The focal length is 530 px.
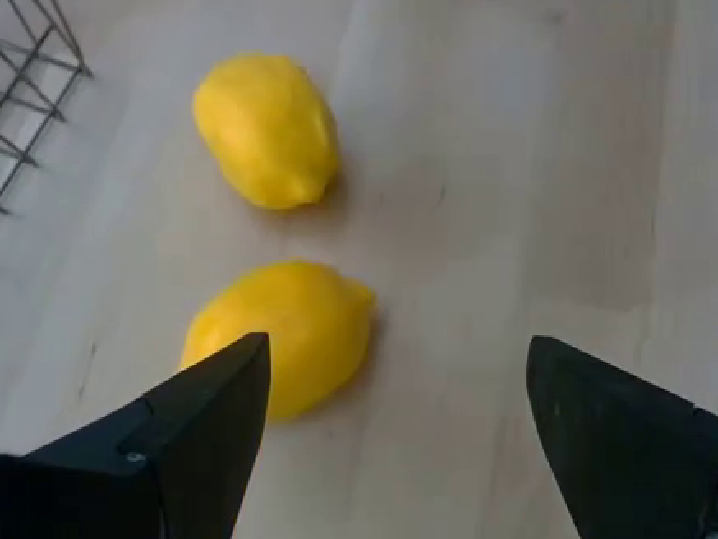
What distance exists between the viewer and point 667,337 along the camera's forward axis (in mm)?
197

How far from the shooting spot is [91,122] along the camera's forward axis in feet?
0.797

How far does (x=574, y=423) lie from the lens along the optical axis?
88mm

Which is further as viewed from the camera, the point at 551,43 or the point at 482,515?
the point at 551,43

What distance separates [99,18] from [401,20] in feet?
0.490

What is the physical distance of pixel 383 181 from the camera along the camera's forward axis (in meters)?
0.222

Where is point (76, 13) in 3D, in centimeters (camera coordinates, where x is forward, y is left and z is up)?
(26.1, 14.2, 12.8)

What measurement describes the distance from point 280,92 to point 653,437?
0.554 feet

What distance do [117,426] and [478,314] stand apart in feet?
0.515

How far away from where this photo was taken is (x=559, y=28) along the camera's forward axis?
235 millimetres

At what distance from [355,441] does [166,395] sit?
131 mm

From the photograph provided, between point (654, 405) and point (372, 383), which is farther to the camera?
point (372, 383)

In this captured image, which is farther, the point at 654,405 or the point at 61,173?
the point at 61,173

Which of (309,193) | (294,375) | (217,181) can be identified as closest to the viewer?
(294,375)

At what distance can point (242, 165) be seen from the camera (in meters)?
0.198

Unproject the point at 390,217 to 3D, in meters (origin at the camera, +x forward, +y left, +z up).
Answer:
(0.218, -0.013, 0.021)

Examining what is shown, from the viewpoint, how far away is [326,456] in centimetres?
19.6

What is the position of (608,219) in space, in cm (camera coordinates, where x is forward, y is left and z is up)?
(21.0, -9.8, 2.0)

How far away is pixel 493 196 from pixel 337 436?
112 millimetres

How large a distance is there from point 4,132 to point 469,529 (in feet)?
0.873

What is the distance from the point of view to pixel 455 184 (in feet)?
0.718

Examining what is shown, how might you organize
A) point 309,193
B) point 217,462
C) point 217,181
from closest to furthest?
point 217,462 < point 309,193 < point 217,181

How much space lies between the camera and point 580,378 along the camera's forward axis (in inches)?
3.36
